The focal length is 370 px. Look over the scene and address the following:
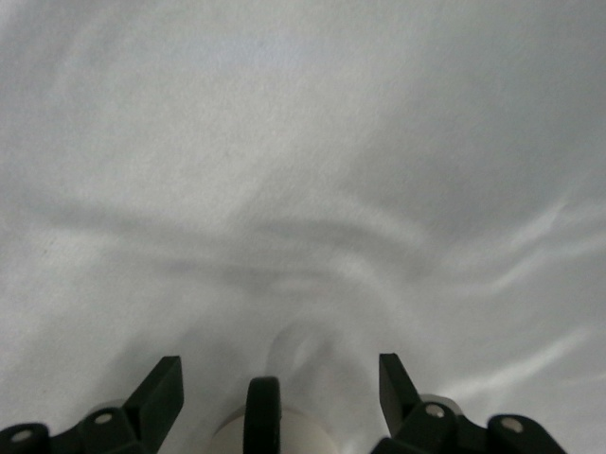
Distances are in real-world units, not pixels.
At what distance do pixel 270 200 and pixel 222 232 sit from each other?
3.2 cm

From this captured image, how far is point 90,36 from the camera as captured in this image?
17.8cm

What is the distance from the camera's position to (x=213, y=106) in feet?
0.616

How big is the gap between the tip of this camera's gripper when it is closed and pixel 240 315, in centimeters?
5.2

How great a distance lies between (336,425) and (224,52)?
0.222 meters

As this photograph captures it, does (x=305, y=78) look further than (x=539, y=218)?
No

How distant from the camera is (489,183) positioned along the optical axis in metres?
0.205

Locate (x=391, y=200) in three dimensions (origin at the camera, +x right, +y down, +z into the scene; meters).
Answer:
(0.048, -0.015, 0.203)

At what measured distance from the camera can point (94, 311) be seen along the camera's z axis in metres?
0.201

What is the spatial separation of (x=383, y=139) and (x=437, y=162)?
33 mm

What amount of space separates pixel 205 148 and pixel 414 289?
140mm

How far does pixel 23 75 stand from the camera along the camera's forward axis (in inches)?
7.04

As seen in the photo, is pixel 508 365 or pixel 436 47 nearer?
pixel 436 47

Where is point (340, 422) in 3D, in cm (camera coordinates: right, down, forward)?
(2.2, 11.9, 22.3)

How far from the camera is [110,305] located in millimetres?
201

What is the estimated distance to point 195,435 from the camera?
0.711ft

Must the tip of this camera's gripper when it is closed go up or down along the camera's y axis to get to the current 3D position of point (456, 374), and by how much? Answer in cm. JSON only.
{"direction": "down", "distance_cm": 3.0}

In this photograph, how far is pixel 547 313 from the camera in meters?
0.221

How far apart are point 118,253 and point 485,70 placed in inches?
8.67

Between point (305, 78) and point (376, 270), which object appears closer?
point (305, 78)

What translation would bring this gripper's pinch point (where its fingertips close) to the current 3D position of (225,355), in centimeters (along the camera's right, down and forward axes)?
(-3.5, 1.3, 4.7)

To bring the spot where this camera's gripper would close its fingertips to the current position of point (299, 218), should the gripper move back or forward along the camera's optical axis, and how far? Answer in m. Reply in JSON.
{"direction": "forward", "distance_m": 0.037}

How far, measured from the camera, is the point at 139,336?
20.5cm

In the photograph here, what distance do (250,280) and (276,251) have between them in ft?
0.072

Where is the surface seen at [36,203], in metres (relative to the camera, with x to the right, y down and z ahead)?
(-0.140, -0.013, 0.189)
